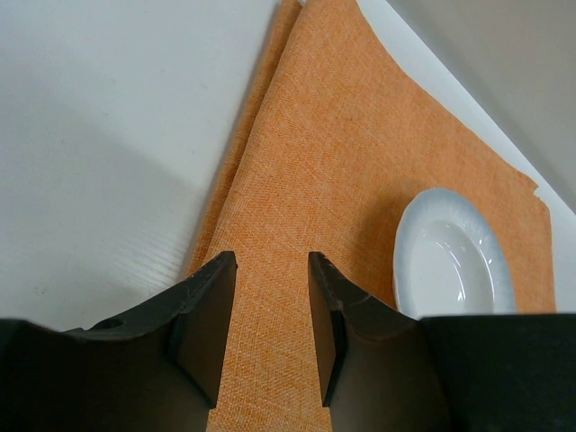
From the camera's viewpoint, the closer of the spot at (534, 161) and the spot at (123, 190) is the spot at (123, 190).
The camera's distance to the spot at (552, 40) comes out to 45 cm.
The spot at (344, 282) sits 11 cm from the camera.
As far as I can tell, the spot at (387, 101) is 35 cm from the camera.
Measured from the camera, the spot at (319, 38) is 30 cm away.
